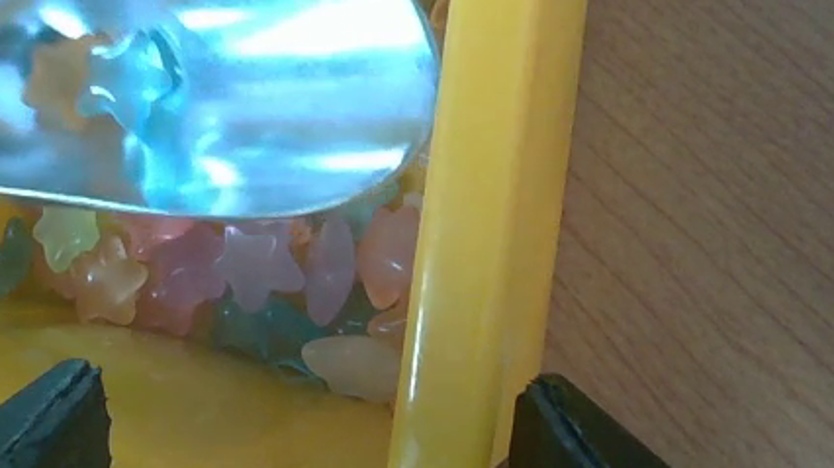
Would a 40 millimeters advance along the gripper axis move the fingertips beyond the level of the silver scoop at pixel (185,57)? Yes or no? no
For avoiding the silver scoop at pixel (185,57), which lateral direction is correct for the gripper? right
